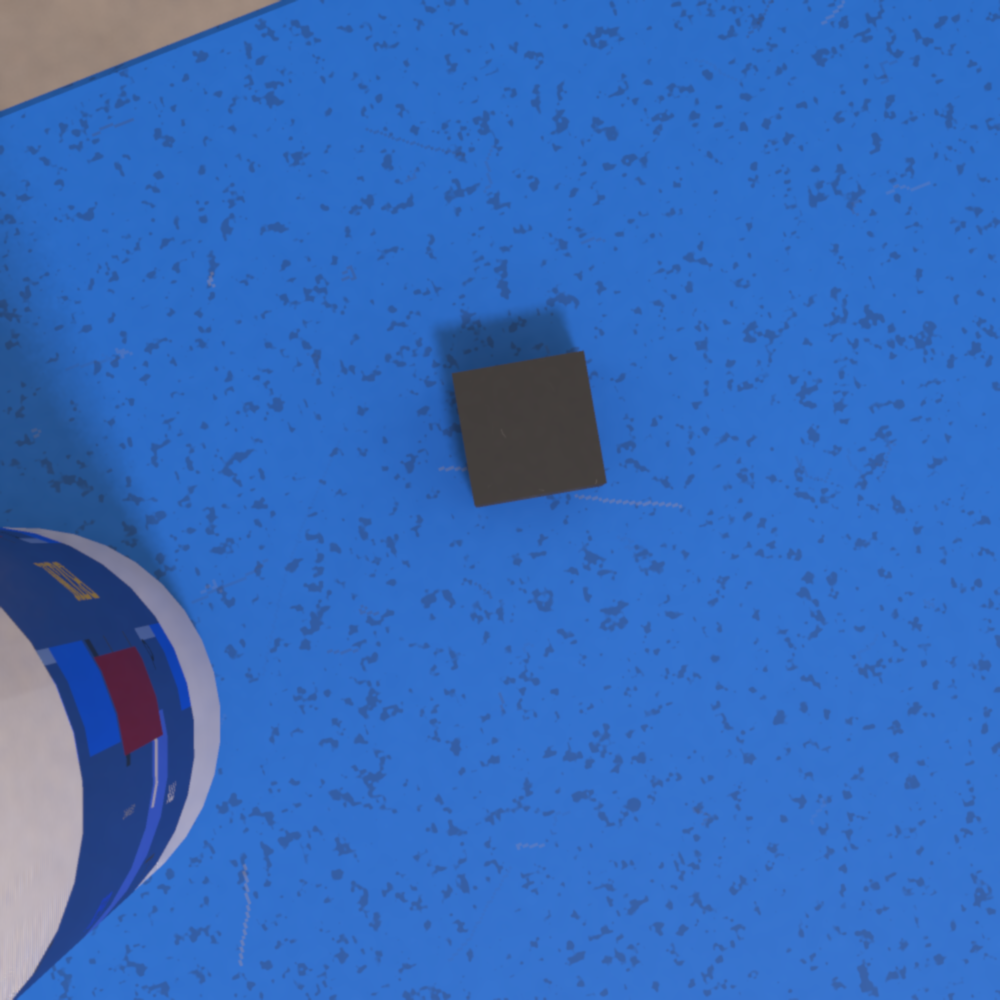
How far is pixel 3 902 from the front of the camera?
28.1 centimetres

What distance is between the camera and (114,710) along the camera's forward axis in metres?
0.37

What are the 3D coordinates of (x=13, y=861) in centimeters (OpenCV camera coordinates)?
(-6.4, 4.7, 28.5)

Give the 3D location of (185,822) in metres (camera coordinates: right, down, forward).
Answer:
(-0.067, 0.068, 0.461)

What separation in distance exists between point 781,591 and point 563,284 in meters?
0.08

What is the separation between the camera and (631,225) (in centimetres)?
48.7

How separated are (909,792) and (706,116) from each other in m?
0.16

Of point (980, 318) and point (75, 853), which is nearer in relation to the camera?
point (75, 853)

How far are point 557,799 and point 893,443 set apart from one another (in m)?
0.11

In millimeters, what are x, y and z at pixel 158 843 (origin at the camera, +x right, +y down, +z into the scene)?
(-66, 67, 423)

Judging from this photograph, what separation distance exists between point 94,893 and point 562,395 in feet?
0.51

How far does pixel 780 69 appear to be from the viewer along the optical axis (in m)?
0.49

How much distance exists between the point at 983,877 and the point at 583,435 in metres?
0.14

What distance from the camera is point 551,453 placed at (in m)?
0.46

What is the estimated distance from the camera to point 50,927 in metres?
0.32

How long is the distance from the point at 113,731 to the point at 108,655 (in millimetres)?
22

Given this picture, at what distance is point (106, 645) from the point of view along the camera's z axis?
383mm

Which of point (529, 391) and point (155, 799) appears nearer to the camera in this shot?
point (155, 799)

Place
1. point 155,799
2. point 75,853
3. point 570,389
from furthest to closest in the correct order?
1. point 570,389
2. point 155,799
3. point 75,853

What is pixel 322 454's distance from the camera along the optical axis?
487 mm

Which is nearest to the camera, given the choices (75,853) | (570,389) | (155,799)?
(75,853)

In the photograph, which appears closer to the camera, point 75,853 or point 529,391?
point 75,853

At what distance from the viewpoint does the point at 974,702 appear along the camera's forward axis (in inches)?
19.08
